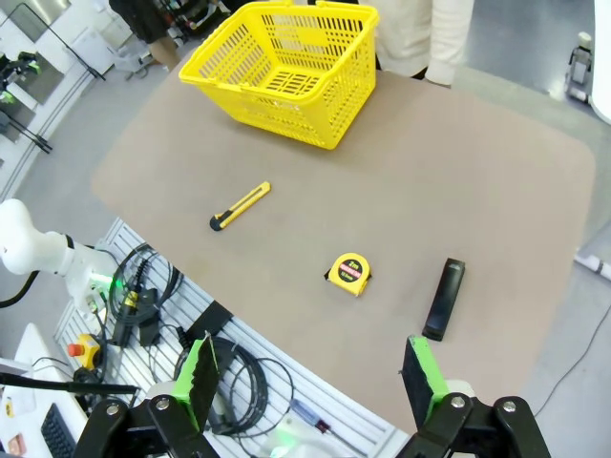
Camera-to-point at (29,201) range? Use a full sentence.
Measured from the camera, the point at (29,201) is 2.82 meters away.
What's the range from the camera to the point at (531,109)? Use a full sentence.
The z-distance from the camera to the point at (531,109) is 1.51 meters.
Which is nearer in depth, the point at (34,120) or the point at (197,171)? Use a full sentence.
From the camera's viewpoint, the closer of the point at (34,120) and the point at (197,171) is the point at (197,171).
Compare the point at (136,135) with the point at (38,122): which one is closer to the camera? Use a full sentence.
Checking the point at (136,135) against the point at (38,122), the one with less depth is the point at (136,135).
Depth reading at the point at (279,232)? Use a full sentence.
The point at (279,232) sits 0.63 meters from the camera.
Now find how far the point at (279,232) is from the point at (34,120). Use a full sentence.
Measured point to point, the point at (34,120) and the point at (279,232) are 3.99 meters apart.
